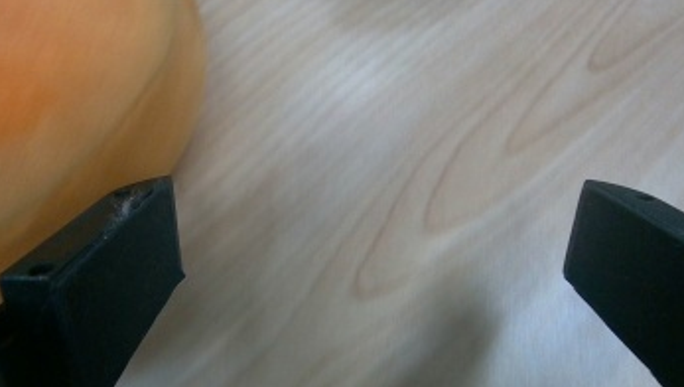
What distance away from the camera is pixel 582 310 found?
12.0cm

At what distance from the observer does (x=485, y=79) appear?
0.495ft

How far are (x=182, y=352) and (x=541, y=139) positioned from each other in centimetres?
12.7

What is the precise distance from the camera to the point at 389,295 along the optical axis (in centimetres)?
12.1

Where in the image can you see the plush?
(24,83)

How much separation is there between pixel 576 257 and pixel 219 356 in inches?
3.54

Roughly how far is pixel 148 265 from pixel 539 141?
0.122 metres

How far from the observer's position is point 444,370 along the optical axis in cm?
11.3

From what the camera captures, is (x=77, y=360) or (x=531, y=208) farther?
(x=531, y=208)

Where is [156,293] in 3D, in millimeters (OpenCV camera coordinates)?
(-37, 20, 86)

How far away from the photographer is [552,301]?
4.75 inches

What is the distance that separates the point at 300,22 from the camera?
160 millimetres

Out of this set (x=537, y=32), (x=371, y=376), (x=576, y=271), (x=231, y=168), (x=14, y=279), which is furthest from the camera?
(x=537, y=32)

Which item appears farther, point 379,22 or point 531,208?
point 379,22

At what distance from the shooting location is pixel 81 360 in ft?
0.206

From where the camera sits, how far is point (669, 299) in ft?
0.228

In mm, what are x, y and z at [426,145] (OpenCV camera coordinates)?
(28, -16, 140)

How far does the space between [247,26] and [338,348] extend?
11.8cm
